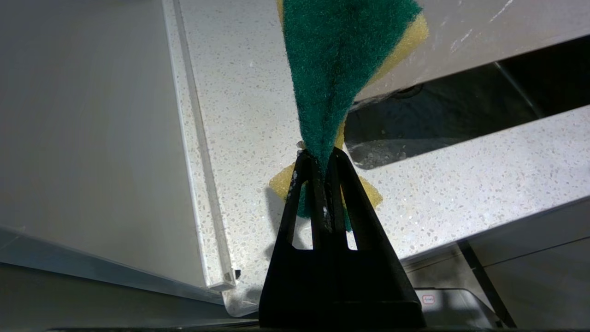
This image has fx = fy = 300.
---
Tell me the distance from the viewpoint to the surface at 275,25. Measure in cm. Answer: 44.4cm
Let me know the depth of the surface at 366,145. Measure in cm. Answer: 35.3cm
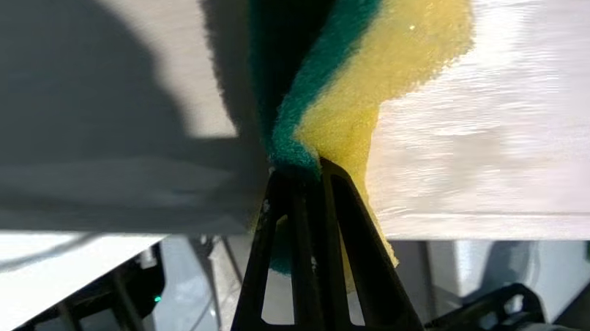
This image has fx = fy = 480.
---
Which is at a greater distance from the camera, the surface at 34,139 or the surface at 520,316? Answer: the surface at 520,316
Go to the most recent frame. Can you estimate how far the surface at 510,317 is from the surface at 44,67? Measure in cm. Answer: 53.4cm
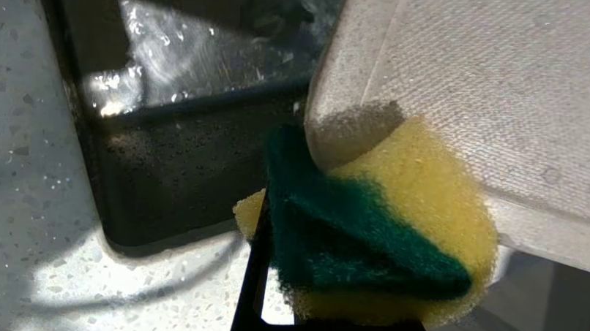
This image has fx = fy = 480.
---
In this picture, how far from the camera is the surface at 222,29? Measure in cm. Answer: 20.6cm
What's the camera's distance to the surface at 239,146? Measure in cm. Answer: 22.1cm
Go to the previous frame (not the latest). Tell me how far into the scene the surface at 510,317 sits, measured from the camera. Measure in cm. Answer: 54.7cm
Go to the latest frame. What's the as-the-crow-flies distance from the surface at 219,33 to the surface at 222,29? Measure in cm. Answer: 0.2cm
